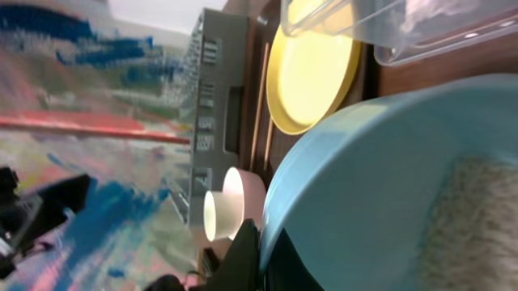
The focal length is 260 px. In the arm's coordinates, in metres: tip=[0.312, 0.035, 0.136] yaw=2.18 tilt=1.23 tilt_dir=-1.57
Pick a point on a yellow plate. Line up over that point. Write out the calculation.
Yellow plate: pixel (313, 59)
Where the gripper would land: (329, 234)
Gap right in the image ~ -0.163 m
Gap up in the image ~ 0.171 m
Image right, in the arm's axes = (cos(yaw), sin(yaw)) = (cos(2.18), sin(2.18)) = (-0.572, 0.820)
Image up, in the arm's axes = (-sin(yaw), cos(yaw)) = (-0.820, -0.572)
Move = gap right * image right + gap up * image up = -0.163 * (-0.572, 0.820) + 0.171 * (-0.820, -0.572) = (-0.047, -0.231) m
Target = tip + move = (0.312, 0.035) + (-0.047, -0.231) = (0.265, -0.196) m
Distance to move = sqrt((-0.047)**2 + (-0.231)**2) = 0.236 m
Already lined up (within 0.02 m)? 0.236 >= 0.02, so no
